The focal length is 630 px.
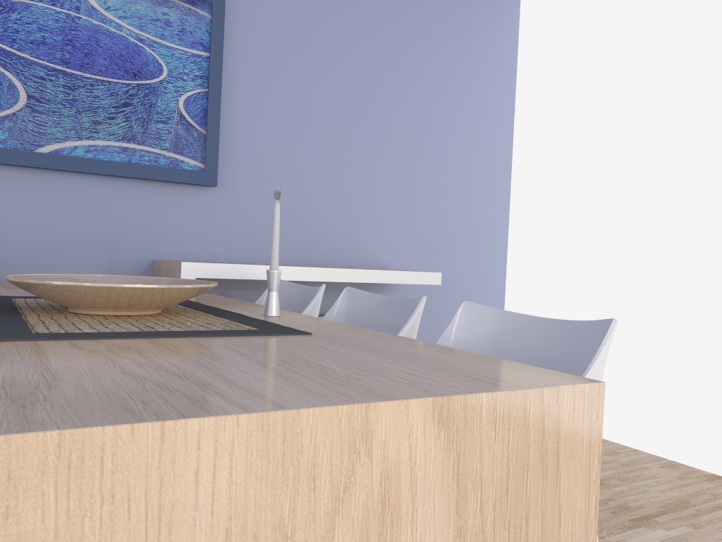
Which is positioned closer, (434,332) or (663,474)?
(663,474)

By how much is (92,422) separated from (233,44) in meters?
2.75

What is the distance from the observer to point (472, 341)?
1.51 metres

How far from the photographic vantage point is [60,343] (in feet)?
3.37

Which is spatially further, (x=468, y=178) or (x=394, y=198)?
(x=468, y=178)

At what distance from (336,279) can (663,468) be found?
1.73 m

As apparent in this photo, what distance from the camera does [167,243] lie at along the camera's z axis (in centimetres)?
288

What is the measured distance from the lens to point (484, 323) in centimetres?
150

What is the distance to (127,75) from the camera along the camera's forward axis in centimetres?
270

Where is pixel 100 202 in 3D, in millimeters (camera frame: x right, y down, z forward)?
(-1136, -297, 2727)

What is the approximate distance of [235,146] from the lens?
3.03 metres

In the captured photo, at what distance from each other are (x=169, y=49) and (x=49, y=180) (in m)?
0.78

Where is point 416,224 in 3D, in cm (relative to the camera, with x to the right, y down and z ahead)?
(32, -27, 360)

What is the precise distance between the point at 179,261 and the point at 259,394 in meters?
1.94

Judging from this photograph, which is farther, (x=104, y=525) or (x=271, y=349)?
(x=271, y=349)

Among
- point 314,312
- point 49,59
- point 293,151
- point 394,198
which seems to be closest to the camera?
point 314,312

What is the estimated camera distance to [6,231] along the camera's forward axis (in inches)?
100

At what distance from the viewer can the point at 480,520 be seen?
0.80 m

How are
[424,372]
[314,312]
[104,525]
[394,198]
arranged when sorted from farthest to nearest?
[394,198], [314,312], [424,372], [104,525]

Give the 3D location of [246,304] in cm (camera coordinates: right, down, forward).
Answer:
(-37, 11, 204)

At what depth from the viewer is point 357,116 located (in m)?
3.37

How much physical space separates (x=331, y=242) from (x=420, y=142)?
82 cm

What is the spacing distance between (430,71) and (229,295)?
1737mm
